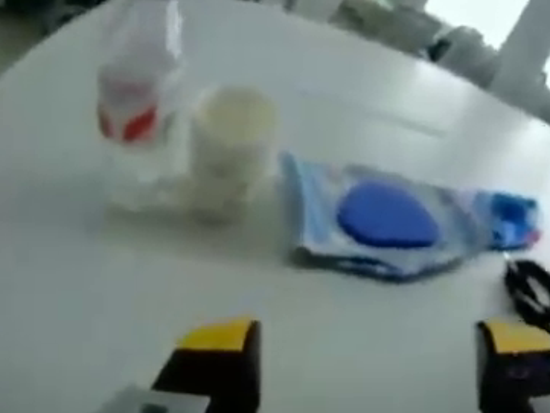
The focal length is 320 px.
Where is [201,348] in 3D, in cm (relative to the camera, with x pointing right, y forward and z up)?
(-2.6, 9.5, -4.4)

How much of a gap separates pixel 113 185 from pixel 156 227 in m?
0.057

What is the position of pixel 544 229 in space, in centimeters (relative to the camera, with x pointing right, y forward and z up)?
(42.7, 38.8, -4.4)

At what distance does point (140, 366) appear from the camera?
15.7 centimetres

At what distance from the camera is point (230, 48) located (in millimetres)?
514

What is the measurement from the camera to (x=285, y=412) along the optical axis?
158 millimetres

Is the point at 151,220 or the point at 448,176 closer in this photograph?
the point at 151,220

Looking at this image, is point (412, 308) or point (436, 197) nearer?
point (412, 308)

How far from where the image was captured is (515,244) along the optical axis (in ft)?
1.033

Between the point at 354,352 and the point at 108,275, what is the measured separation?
168mm

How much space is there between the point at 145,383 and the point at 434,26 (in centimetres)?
152.8

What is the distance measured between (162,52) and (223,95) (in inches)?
2.83

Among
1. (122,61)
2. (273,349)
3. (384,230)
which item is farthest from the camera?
(384,230)

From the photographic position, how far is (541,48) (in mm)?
1812

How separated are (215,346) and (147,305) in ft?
0.361

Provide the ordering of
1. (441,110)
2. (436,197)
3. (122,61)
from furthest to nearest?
(441,110) → (436,197) → (122,61)

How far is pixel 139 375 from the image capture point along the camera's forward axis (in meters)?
0.153

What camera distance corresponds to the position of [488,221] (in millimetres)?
296

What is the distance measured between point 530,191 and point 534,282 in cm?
29.7

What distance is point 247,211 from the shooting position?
0.265m

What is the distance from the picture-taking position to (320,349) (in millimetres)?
193

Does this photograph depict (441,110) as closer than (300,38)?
Yes

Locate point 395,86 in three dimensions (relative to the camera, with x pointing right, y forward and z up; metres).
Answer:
(0.253, 0.637, 0.265)
